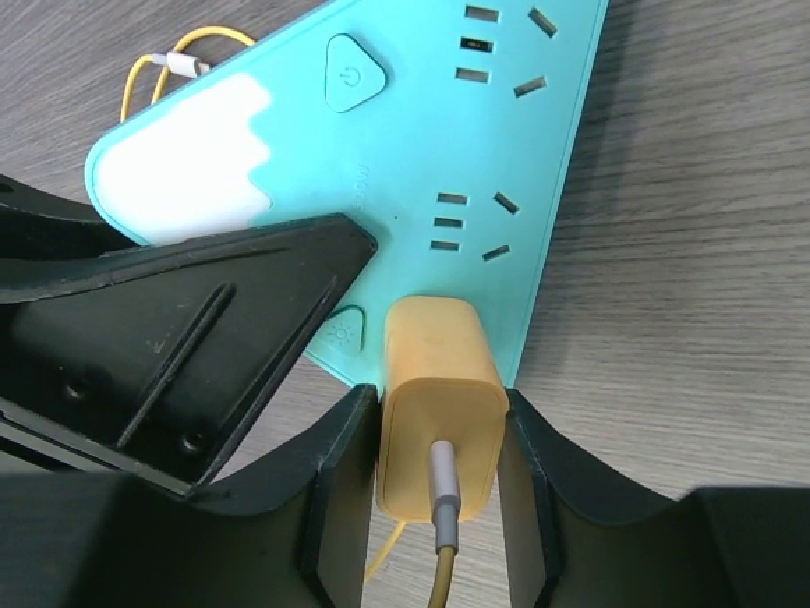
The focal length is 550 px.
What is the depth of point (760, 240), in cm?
14.0
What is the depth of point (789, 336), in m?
0.144
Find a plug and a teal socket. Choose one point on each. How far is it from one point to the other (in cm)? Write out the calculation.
Plug: pixel (437, 406), depth ≈ 11.7 cm
Teal socket: pixel (420, 126), depth ≈ 12.8 cm
Difference across the image ≈ 6.5 cm
Depth difference = 12.8 − 11.7 = 1.1 cm
Distance = √(difference across the image² + depth difference²) = √(6.5² + 1.1²) = 6.6 cm
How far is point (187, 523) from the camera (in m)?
0.043
